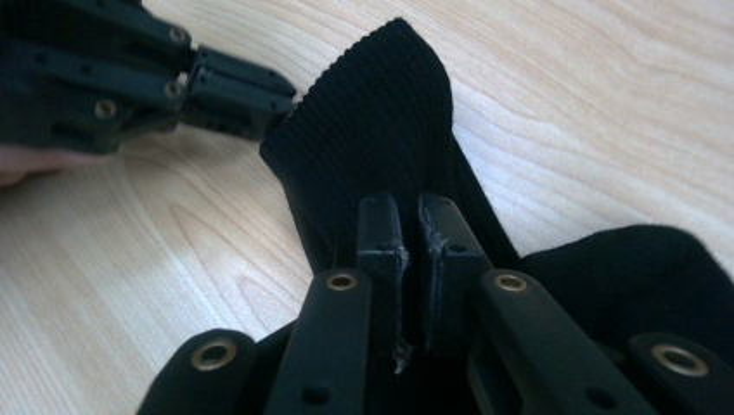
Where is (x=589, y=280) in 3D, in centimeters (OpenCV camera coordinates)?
(6.0, 1.9, 9.9)

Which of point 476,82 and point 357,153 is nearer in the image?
point 357,153

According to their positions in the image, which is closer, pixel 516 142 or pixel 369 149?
pixel 369 149

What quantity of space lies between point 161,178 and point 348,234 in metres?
0.12

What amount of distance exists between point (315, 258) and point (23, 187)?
16.3cm

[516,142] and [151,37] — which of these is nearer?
[151,37]

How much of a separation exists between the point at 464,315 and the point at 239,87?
0.380ft

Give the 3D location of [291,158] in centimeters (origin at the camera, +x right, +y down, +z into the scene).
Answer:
(-2.2, -1.5, 11.4)

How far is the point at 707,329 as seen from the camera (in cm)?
9.2

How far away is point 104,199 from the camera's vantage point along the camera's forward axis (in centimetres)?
17.5

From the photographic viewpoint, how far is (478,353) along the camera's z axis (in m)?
0.07

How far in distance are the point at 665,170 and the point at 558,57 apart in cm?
6.4

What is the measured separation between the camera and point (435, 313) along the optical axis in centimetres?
7.8

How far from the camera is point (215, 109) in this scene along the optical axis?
0.14 metres

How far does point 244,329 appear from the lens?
14.4 cm

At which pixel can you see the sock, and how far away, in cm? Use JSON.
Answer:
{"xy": [373, 111], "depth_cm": 10.7}

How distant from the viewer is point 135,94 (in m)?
0.12

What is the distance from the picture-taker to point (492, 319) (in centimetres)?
6.3
